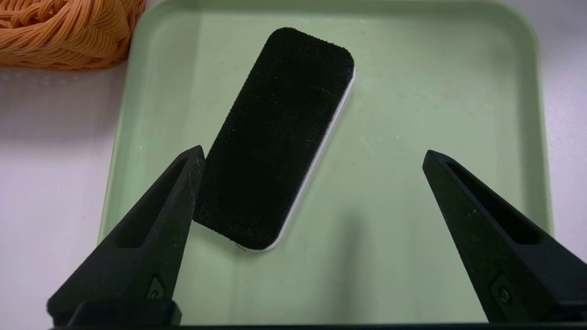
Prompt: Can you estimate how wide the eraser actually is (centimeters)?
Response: 5.8 centimeters

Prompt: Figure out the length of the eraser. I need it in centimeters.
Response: 12.7 centimeters

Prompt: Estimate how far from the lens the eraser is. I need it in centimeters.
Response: 16.8 centimeters

